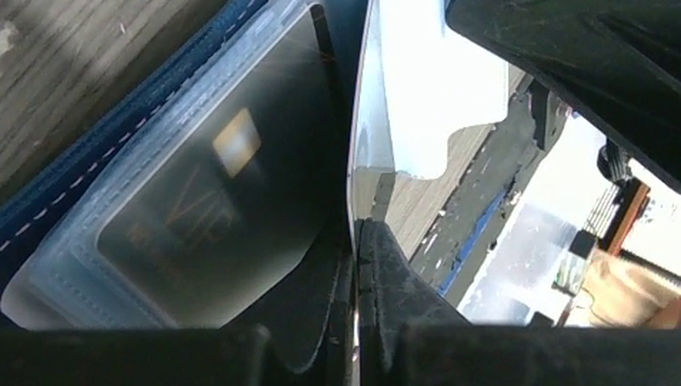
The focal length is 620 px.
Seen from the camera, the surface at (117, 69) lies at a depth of 9 cm.
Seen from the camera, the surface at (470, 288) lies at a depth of 36 cm.
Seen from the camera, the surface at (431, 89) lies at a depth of 17 cm.
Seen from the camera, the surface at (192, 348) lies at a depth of 3 cm.
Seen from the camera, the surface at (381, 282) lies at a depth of 10 cm.
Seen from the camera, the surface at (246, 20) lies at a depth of 10 cm.
